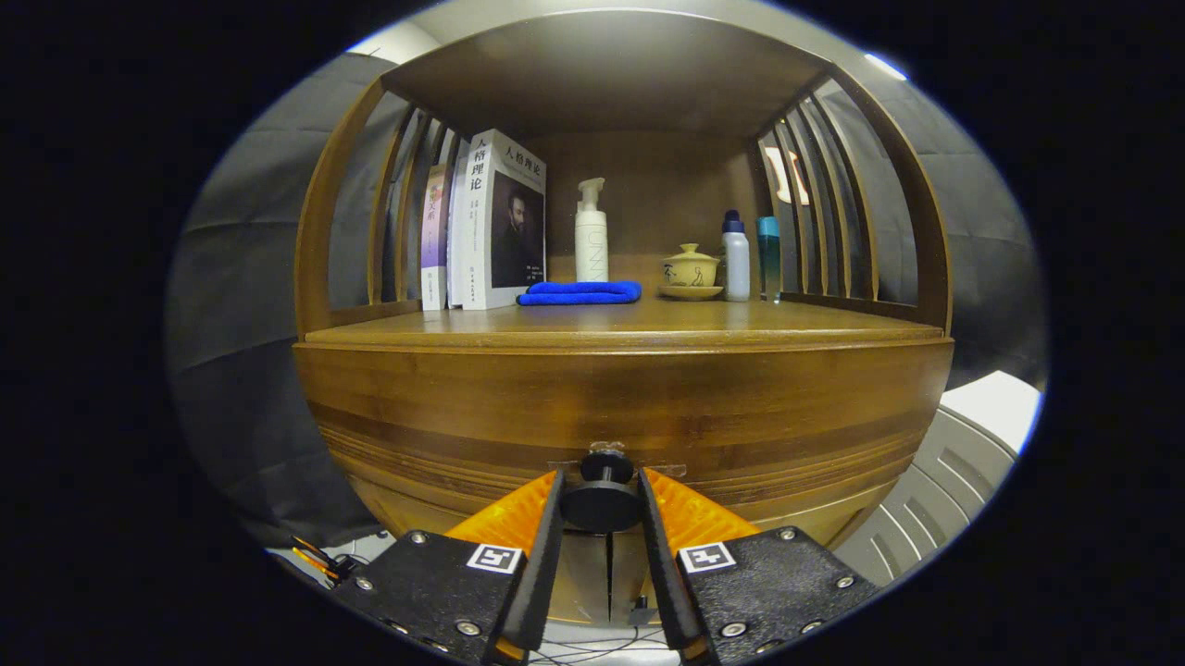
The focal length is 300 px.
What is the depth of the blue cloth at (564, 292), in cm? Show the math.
Physical span ≈ 13.8 cm
Opposite edges: (523, 294), (640, 291)
Span in the image = √((640 − 523)² + (294 − 291)²) = 117 px
Distance from the camera = focal length × physical span ÷ span in the image = 300 × 13.8 ÷ 117 = 35.4 cm
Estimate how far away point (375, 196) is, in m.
0.231
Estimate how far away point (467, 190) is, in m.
0.286
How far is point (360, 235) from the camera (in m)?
0.613
